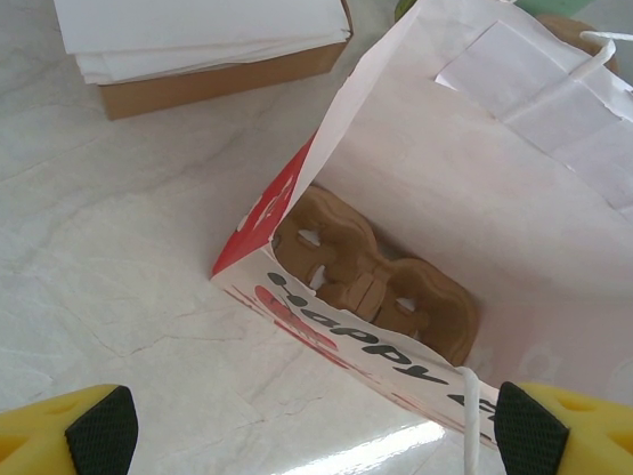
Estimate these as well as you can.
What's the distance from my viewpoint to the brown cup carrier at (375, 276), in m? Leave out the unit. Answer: 0.362
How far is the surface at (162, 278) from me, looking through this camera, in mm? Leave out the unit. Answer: 351
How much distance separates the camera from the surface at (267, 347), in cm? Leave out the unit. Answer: 36.8
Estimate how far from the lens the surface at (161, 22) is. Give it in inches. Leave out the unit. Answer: 12.5
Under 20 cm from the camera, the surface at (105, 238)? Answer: Nope.
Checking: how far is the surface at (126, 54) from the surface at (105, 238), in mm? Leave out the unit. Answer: 136
